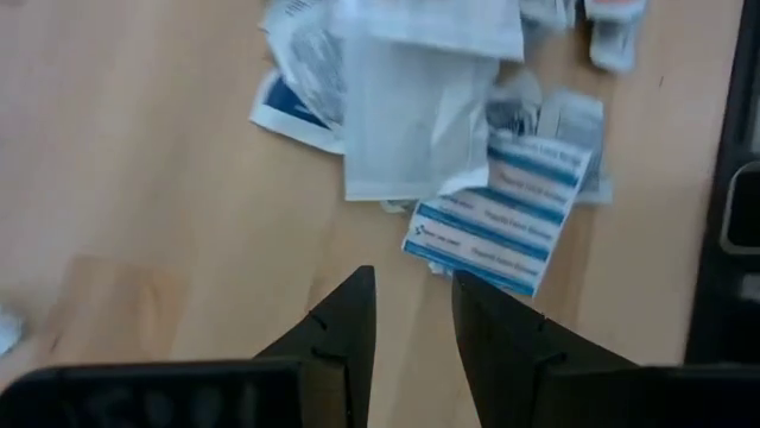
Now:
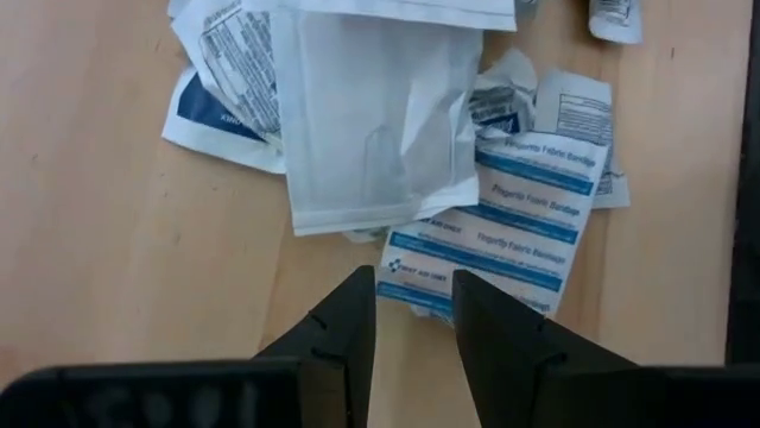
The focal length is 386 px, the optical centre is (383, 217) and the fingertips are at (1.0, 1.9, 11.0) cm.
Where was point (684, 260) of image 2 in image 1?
[657, 255]
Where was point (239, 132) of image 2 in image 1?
[310, 120]
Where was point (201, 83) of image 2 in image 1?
[283, 81]
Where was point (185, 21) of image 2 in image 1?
[277, 34]
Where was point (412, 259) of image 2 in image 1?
[433, 226]
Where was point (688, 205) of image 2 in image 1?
[663, 208]
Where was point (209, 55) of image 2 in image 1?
[293, 60]
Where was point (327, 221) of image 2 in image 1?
[371, 192]
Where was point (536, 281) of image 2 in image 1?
[528, 252]
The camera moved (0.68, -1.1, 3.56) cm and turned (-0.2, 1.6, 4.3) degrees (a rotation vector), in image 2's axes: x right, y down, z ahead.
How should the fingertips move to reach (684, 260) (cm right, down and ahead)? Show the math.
In image 1: (657, 255)
Lens distortion: small
With the camera's turn undone = (657, 255) rotated by (0.2, -1.6, -4.3) degrees = (643, 233)
Parallax in x = 643 - 684 = -41 px
Pixels from centre = 643 - 383 = 260 px
Depth = (focal length · move right - pixels from centre · move ahead) / parallax = (386 · 0.68 - 260 · 3.56) / (-41) = (262.48 - 925.6) / (-41) = -663.12 / (-41) = 16.2 cm
Right of the camera ≈ 12.8 cm
Down from the camera ≈ 1.8 cm
From the fingertips = (right, down, depth) - fingertips = (12.8, 1.8, 16.2) - (1.0, 1.9, 11.0) = (11.8, -0.1, 5.2) cm
Is that point where the fingertips would close? no
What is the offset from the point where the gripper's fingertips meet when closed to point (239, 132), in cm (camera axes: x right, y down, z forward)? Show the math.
In image 1: (310, 120)
Lens distortion: small
With the camera's turn undone = (310, 120) rotated by (0.2, -1.6, -4.3) degrees = (292, 124)
Parallax in x = 292 - 239 = 53 px
Pixels from centre = 292 - 383 = -91 px
Depth = (focal length · move right - pixels from centre · move ahead) / parallax = (386 · 0.68 - (-91) · 3.56) / 53 = (262.48 - (-323.96)) / 53 = 586.44 / 53 = 11.1 cm
Right of the camera = (x - centre x) · depth / focal length = (239 - 383) · 11.1 / 386 = -4.1 cm
Down from the camera = (y - centre y) · depth / focal length = (132 - 217) · 11.1 / 386 = -2.4 cm
From the fingertips = (right, down, depth) - fingertips = (-4.1, -2.4, 11.1) - (1.0, 1.9, 11.0) = (-5.1, -4.3, 0.1) cm
Is that point where the fingertips would close? no
